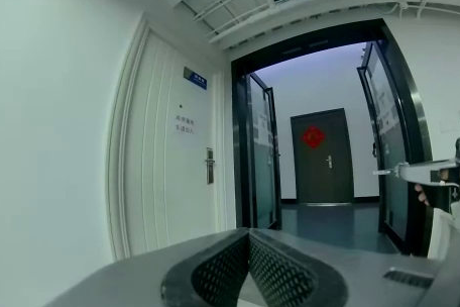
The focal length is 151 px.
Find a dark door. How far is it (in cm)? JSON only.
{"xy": [323, 171], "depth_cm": 355.5}
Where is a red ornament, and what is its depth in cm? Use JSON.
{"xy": [313, 136], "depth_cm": 376.6}
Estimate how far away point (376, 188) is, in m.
2.896
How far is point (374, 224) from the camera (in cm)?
183.4
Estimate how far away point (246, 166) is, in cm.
167.1
